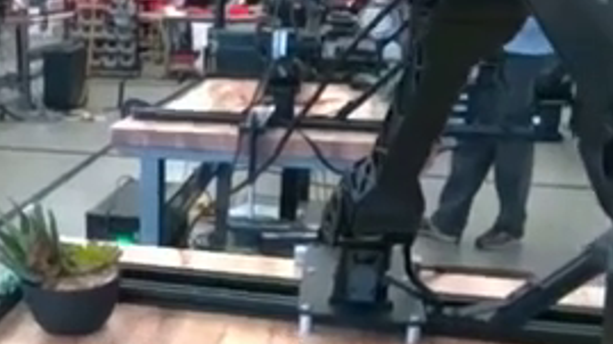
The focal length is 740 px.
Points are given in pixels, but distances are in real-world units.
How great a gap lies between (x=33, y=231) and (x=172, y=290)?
17.6 cm

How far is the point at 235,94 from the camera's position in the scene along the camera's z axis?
7.320 ft

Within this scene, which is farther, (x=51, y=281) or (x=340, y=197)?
(x=340, y=197)

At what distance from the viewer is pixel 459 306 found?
786 mm

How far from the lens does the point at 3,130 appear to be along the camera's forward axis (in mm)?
5055

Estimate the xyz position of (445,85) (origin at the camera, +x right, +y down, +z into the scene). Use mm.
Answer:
(111, -69, 659)

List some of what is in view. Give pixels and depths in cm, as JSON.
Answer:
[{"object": "potted plant", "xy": [55, 272], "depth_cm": 68.0}]

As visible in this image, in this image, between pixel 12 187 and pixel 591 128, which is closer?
pixel 591 128

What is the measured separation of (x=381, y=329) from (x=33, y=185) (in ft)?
12.121

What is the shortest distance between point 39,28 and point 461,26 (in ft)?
17.269

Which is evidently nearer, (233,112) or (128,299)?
(128,299)

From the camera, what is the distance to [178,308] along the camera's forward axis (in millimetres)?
783

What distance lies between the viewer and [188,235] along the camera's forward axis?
7.724ft

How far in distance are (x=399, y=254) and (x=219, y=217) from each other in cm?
195.5

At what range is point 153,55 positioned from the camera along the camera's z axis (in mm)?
5260

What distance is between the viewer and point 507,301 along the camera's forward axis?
77.7 centimetres

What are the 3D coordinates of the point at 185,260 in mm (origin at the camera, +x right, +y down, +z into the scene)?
(-149, 109, 896)

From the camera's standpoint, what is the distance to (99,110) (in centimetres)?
547.6
